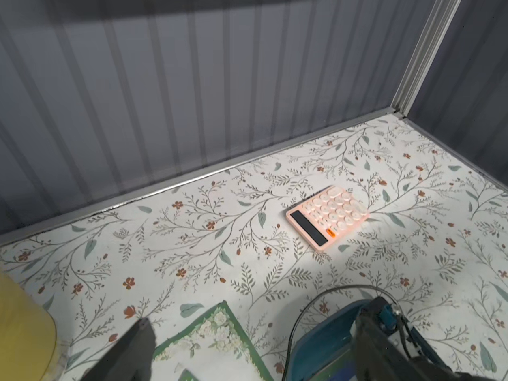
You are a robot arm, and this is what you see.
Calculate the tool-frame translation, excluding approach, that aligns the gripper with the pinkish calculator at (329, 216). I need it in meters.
Move the gripper 0.135 m right and 0.185 m down.
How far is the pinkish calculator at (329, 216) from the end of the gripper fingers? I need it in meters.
Close to 0.403 m.
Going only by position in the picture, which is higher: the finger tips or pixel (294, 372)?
In the picture, the finger tips appear higher than pixel (294, 372).
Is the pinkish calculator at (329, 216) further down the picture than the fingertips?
No.
